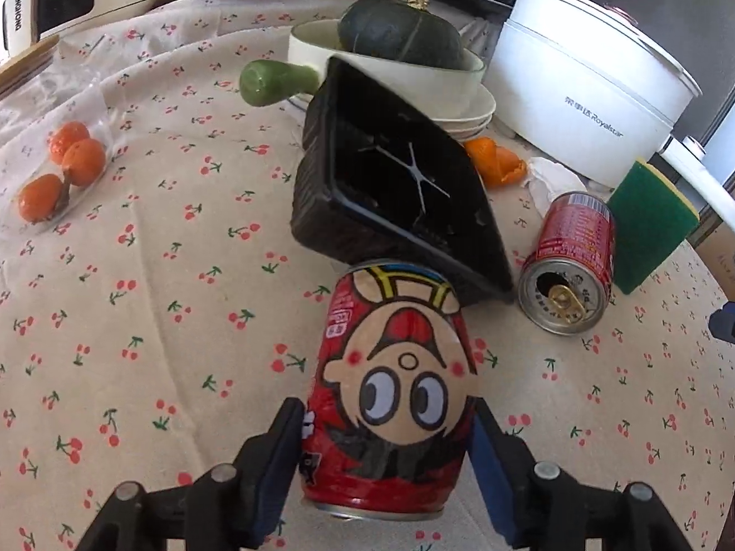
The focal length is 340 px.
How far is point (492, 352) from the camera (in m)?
0.168
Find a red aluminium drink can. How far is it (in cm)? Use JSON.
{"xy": [387, 426], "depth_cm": 8.9}
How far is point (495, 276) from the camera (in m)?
0.150
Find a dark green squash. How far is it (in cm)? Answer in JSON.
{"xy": [377, 26], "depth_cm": 16.7}
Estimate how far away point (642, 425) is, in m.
0.156
